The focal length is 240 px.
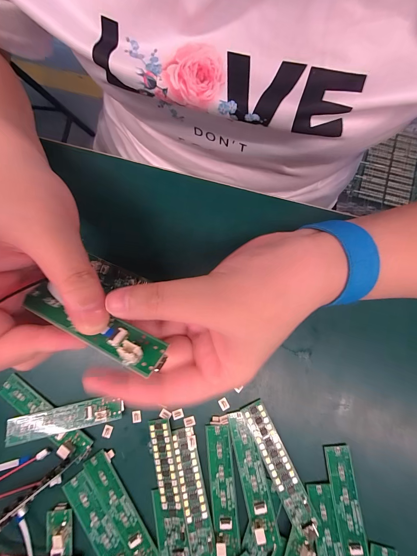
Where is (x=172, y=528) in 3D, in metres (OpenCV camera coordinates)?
(-0.024, 0.169, 0.165)

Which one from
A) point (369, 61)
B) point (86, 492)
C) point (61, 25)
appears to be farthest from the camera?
point (86, 492)

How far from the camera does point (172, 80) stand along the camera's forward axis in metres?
0.149

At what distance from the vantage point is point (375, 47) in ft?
0.416

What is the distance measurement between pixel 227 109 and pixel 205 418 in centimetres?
21.1

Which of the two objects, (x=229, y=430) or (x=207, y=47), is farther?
(x=229, y=430)

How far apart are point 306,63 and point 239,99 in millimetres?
40

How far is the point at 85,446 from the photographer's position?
179 millimetres

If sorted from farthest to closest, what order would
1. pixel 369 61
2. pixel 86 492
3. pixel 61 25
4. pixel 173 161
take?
1. pixel 173 161
2. pixel 86 492
3. pixel 61 25
4. pixel 369 61

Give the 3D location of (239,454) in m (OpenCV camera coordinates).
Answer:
(0.022, 0.126, 0.175)

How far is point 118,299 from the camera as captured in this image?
11.7cm

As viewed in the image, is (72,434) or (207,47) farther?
(72,434)

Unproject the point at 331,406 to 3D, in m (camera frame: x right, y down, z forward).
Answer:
(0.091, 0.095, 0.181)

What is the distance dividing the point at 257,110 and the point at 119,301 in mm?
135

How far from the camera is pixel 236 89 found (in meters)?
0.145

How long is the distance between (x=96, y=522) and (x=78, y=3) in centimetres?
33.4

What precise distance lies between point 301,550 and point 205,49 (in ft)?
1.057

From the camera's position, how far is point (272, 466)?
0.559 ft

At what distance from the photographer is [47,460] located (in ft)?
0.587

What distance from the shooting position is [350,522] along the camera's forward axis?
0.542 ft

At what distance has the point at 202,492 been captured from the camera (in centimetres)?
16.9

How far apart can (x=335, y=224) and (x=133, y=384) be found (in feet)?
0.464

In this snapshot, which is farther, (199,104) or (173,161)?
(173,161)
